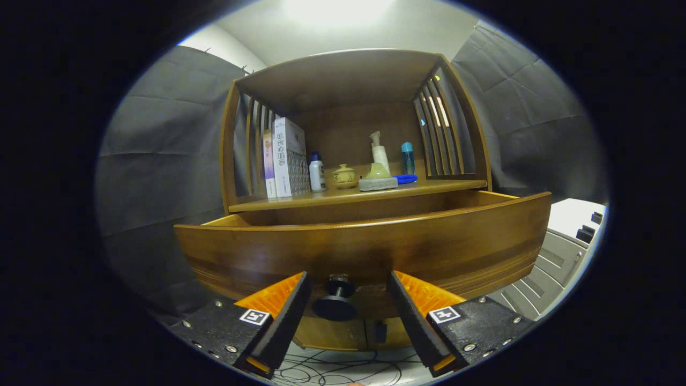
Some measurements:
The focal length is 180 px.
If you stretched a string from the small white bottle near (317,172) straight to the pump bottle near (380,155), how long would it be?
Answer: around 20.3 centimetres
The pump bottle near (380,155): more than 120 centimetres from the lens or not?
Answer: no
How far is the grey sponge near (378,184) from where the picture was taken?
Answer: around 30.9 centimetres
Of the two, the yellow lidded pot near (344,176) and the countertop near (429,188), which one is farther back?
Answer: the yellow lidded pot
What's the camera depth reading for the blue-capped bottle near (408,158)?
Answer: around 51.0 centimetres
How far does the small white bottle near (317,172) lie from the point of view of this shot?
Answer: around 50.1 centimetres
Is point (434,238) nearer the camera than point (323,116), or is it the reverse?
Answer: point (434,238)
